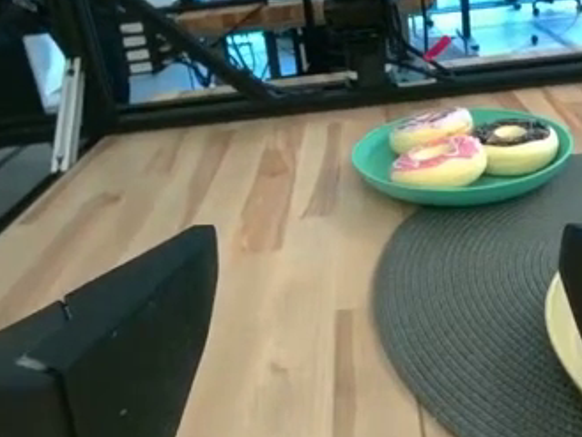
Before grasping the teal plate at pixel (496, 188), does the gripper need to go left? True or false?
False.

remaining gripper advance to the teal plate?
Along where the gripper points, the separation between its tips and the teal plate is 31.4 centimeters.

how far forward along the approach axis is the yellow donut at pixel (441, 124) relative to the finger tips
Ignoring sideways offset, the yellow donut at pixel (441, 124) is ahead of the fingertips along the gripper's axis by 41.5 centimeters.

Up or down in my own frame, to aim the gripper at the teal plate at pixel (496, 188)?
For pointing at the teal plate at pixel (496, 188), the required vertical shift in gripper coordinates is down.

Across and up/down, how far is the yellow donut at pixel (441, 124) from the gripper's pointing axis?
In the end effector's frame, pointing the fingers straight at the yellow donut at pixel (441, 124) calls for a shift of 7.4 centimeters right and 10.4 centimeters down.

